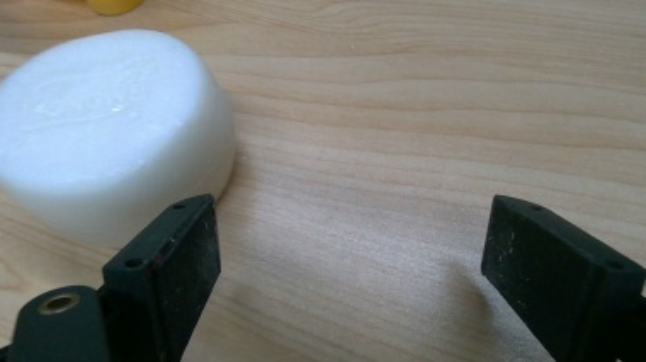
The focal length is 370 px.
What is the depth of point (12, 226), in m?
0.12
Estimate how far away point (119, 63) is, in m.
0.10
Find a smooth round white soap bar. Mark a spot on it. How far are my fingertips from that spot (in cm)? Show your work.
Where the fingertips would meet: at (349, 232), depth ≈ 11.2 cm
Smooth round white soap bar: at (104, 138), depth ≈ 9.2 cm
Forward = object depth - fingertip depth = 9.2 - 11.2 = -2.0 cm
Right of the fingertips ≈ -6.3 cm
Down from the fingertips ≈ -2.5 cm
Distance = sqrt(forward^2 + right^2 + down^2) = sqrt((-2.0)^2 + (-6.3)^2 + (-2.5)^2) = 7.1 cm
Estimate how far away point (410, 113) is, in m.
0.14
